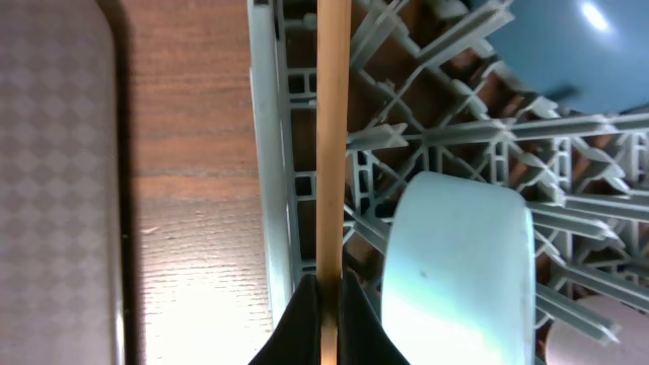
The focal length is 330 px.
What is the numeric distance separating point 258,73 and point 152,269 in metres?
0.17

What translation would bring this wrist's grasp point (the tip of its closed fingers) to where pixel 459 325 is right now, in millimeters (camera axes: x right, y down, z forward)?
(54, 21, 32)

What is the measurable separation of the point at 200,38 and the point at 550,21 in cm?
20.3

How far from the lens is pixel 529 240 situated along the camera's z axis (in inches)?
5.28

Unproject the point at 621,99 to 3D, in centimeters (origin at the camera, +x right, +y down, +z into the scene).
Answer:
(16.6, -4.5, 18.0)

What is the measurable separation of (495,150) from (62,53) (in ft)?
0.98

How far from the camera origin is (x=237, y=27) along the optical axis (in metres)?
0.22

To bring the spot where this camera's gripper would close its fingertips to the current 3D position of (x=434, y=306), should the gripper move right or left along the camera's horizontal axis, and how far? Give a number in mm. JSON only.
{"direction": "right", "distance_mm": 45}

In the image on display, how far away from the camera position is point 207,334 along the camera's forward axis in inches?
9.22

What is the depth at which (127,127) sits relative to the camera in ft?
0.72

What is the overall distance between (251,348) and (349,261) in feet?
0.32

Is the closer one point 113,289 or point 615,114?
point 615,114

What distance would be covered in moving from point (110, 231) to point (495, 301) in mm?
229

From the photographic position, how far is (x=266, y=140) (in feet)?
0.44

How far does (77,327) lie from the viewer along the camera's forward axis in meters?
0.22

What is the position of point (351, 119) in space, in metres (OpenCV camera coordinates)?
(0.021, -0.043, 0.227)

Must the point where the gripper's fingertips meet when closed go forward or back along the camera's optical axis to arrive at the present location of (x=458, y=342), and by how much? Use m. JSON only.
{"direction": "forward", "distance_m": 0.032}

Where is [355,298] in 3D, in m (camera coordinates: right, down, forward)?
(0.008, 0.028, 0.079)

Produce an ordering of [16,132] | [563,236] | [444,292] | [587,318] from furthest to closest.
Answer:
[563,236] → [16,132] → [587,318] → [444,292]

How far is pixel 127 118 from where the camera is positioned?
8.58 inches

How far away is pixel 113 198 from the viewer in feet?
0.71

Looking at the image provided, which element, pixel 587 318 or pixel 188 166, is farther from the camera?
pixel 188 166

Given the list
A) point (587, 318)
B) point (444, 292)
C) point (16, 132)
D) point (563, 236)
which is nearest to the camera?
point (444, 292)

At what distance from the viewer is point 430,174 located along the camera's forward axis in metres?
0.17

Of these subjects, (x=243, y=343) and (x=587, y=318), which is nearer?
(x=587, y=318)

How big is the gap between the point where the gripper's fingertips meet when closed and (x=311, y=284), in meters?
0.01

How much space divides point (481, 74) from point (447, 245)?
0.15 metres
